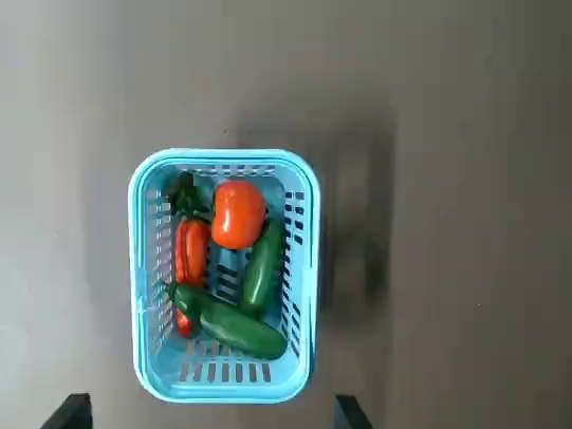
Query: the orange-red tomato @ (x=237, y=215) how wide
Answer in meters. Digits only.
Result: 0.066
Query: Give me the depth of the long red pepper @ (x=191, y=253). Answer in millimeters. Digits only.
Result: 541
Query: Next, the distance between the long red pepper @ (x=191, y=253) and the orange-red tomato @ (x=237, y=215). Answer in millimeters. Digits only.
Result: 86
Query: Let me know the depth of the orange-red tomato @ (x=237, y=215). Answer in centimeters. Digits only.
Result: 50.0
